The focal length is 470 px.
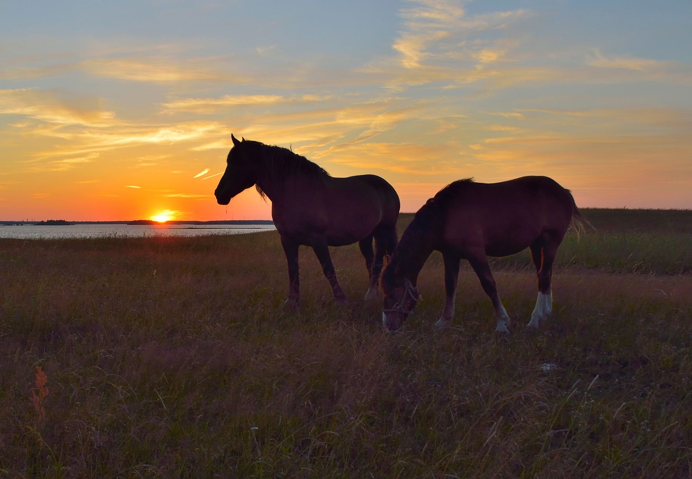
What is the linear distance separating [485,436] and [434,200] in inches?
136

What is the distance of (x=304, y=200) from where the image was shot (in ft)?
22.7

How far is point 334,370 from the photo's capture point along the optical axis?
419 centimetres

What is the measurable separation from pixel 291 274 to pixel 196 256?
6.86 m

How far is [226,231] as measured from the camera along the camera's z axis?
68562 mm

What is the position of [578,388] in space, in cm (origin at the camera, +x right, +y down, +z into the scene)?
(205, 131, 409)

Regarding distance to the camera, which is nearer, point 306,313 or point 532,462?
point 532,462

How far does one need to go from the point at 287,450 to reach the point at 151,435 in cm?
92

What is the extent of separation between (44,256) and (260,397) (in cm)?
1135

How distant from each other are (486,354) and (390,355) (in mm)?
955

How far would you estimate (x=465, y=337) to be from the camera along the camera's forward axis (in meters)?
5.48

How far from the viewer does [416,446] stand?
9.76 feet

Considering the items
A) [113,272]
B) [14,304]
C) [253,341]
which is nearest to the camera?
[253,341]

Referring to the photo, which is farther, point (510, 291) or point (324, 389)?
point (510, 291)

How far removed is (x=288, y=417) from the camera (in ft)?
10.9

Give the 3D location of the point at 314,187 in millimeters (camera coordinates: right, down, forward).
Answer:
(-481, -795, 7047)

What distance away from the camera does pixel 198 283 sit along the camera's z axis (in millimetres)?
8570

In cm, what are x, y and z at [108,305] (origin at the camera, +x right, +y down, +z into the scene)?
(-329, 92, 646)

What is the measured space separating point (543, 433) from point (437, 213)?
3.19 meters

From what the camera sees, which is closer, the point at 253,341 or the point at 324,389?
the point at 324,389

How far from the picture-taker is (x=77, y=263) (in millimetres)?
11203

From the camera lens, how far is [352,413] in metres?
3.35

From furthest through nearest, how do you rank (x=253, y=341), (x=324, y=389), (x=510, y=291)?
(x=510, y=291) > (x=253, y=341) > (x=324, y=389)
